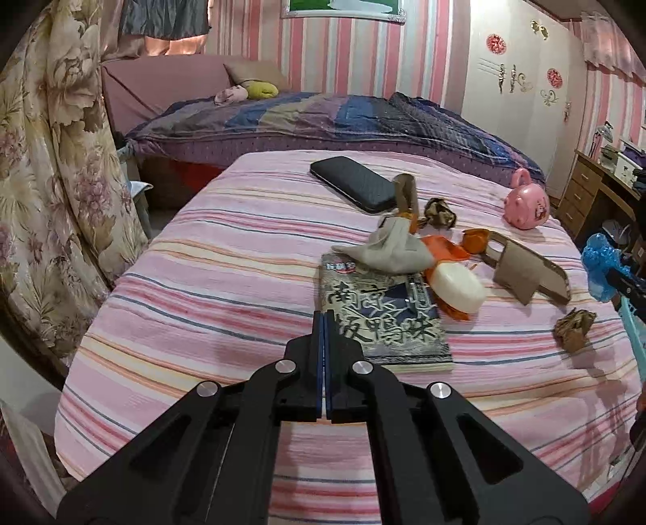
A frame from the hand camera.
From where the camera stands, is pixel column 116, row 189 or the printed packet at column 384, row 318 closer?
The printed packet at column 384, row 318.
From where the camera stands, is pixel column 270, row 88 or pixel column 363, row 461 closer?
Pixel column 363, row 461.
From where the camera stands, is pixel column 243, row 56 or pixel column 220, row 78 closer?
Pixel column 220, row 78.
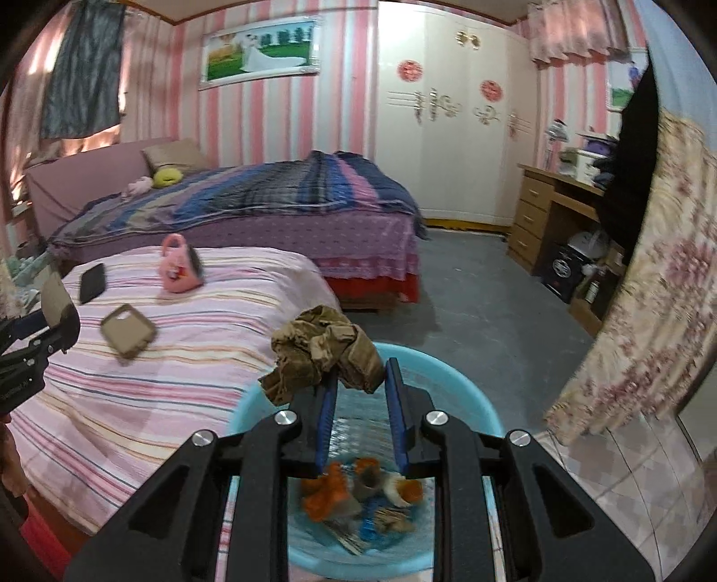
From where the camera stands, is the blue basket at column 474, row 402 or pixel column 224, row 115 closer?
The blue basket at column 474, row 402.
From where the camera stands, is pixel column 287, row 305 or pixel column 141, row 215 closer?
Pixel column 287, row 305.
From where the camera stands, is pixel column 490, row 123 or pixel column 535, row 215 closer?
Pixel column 535, row 215.
